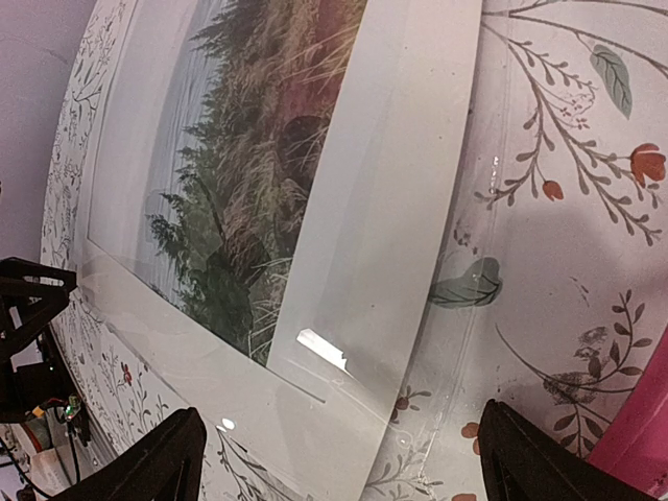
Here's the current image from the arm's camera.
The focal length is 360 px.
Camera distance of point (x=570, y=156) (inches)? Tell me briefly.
Approximately 3.2 inches.
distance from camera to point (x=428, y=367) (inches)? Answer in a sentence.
It's 4.2 inches away.
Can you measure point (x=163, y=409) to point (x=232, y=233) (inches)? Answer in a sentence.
My estimate is 5.7 inches.
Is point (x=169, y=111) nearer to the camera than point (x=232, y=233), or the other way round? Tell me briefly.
Closer: point (x=232, y=233)
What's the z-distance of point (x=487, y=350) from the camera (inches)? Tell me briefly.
Approximately 3.8 inches.
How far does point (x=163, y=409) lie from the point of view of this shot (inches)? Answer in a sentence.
The depth is 7.9 inches.
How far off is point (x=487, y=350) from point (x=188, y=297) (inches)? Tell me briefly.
Around 5.5 inches.
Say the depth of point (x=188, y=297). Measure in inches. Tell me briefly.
Maybe 6.6 inches.
